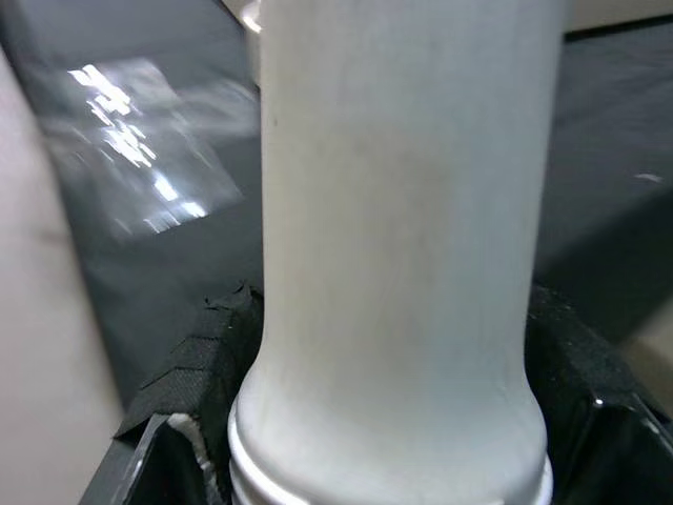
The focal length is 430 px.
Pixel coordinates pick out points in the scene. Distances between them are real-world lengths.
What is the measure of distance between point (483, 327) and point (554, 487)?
1.17 inches

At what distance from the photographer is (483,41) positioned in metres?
0.050

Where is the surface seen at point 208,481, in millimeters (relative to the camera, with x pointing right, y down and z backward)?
(-20, 34, -63)

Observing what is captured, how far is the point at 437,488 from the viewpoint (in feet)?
0.185

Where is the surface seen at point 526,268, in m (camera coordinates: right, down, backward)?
(0.027, 0.002, -0.062)

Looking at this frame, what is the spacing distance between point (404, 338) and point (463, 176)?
0.022 metres

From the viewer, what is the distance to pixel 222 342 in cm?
7.3

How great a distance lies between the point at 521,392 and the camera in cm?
6.3

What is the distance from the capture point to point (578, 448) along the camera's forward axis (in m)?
0.063

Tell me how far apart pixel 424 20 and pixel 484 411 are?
0.051 meters

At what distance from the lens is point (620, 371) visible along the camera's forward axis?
63 millimetres

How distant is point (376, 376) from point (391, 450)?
0.011 metres

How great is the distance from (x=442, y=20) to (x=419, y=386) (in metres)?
0.046

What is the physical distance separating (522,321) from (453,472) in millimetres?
23

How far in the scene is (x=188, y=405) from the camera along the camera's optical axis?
61mm

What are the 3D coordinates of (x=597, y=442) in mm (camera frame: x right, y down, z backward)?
(37, 27, -62)

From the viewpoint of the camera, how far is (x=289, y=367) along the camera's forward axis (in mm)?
60

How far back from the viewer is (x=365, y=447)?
5.7 centimetres
